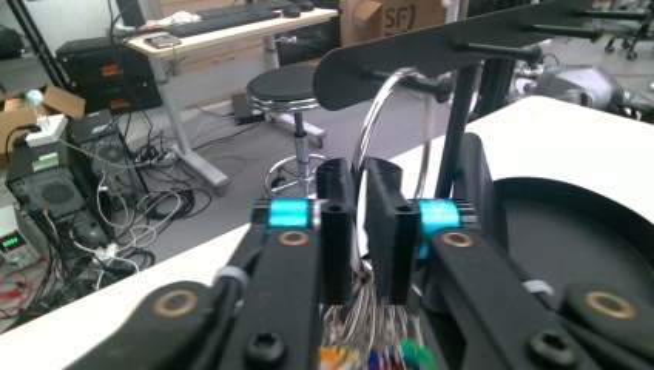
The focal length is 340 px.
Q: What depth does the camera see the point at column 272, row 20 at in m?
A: The camera is 1.33 meters from the point at column 272, row 20.
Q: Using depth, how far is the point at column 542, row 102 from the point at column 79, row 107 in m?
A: About 2.38 meters.
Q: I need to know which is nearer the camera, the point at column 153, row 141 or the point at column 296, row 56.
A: It's the point at column 153, row 141.
